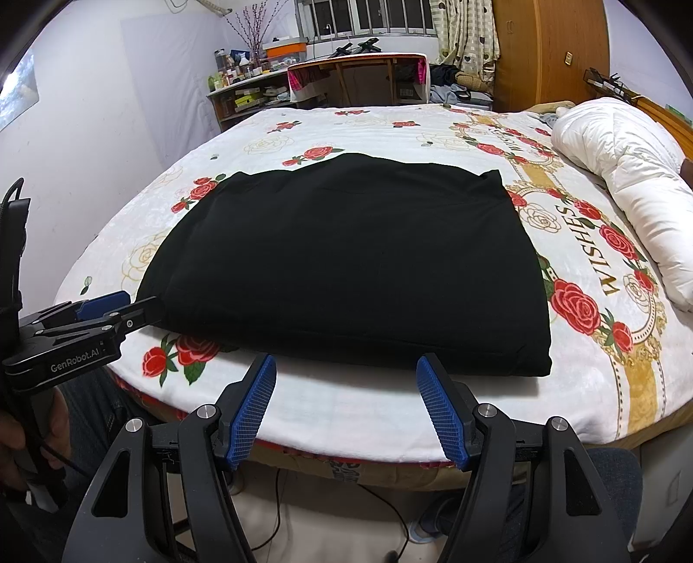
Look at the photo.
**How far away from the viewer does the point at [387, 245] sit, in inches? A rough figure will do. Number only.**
10

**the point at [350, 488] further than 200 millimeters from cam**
yes

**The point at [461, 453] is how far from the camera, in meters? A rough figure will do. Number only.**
0.06

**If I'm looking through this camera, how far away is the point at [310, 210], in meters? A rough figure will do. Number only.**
0.30

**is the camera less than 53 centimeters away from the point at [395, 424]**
yes

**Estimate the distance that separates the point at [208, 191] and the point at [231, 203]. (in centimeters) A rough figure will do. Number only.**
30

